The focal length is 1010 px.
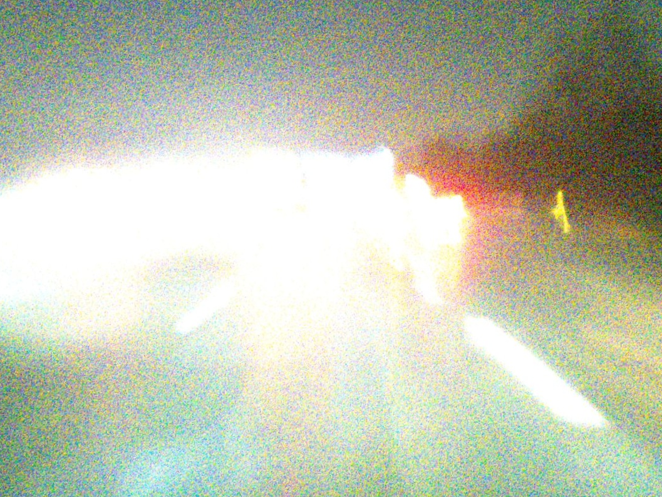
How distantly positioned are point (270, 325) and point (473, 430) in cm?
590

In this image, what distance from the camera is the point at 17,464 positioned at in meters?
6.07

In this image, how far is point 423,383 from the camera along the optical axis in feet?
28.6

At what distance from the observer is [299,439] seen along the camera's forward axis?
22.7 feet

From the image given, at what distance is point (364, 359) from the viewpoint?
10.1 meters

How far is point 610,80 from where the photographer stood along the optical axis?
2383 inches

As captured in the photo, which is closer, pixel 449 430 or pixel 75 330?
pixel 449 430

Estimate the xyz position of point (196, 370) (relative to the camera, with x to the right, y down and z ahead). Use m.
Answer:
(-1.25, 1.07, 9.50)

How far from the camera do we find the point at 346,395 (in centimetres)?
824

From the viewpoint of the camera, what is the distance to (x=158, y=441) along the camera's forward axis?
6.67 m

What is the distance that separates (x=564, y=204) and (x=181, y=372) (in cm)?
5311

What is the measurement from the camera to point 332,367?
9705 millimetres

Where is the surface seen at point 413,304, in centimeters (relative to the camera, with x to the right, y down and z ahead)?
(127, 82, 1551)

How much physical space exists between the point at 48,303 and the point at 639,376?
9681 millimetres

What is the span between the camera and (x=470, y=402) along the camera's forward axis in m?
8.01

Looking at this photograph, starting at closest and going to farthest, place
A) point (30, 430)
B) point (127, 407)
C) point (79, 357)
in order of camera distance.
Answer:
point (30, 430)
point (127, 407)
point (79, 357)

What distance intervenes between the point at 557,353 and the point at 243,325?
13.6 ft

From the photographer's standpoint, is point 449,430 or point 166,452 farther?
point 449,430

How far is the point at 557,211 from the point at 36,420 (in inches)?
2172

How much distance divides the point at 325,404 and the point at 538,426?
1702 millimetres

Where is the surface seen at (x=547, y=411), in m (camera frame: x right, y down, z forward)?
(1.64, 1.18, 7.67)

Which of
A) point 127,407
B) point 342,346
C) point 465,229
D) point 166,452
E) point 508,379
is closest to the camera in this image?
point 166,452

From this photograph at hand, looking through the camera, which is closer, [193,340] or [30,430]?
[30,430]
